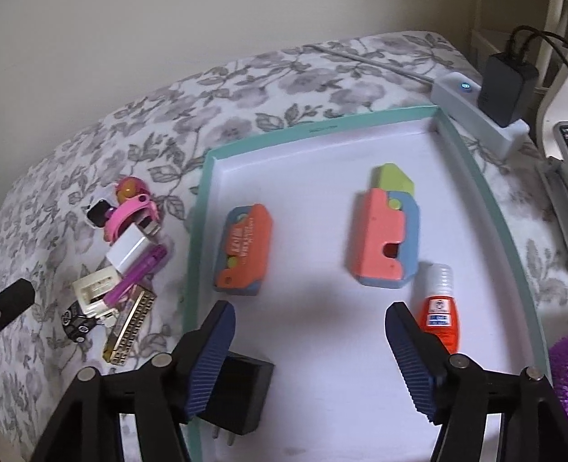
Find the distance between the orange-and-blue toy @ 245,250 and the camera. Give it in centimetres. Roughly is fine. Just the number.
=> 20
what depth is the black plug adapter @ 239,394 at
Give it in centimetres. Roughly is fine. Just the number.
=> 15
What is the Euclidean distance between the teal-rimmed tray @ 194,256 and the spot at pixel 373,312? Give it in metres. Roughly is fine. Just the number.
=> 0.14
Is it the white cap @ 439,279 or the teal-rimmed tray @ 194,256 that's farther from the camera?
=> teal-rimmed tray
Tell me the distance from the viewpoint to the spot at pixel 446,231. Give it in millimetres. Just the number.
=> 182
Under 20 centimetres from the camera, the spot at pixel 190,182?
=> No.
